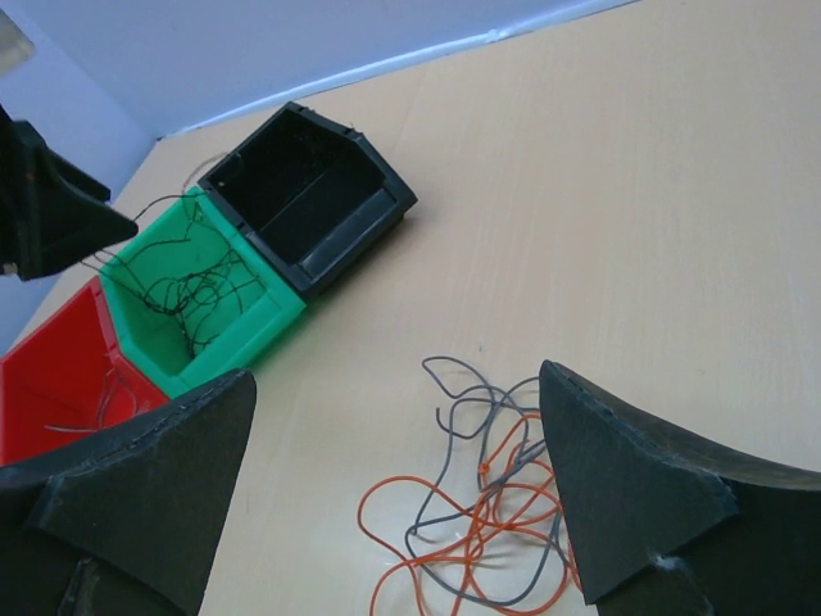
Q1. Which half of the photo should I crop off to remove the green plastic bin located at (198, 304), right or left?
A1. left

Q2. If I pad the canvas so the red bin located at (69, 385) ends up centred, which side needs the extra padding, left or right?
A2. left

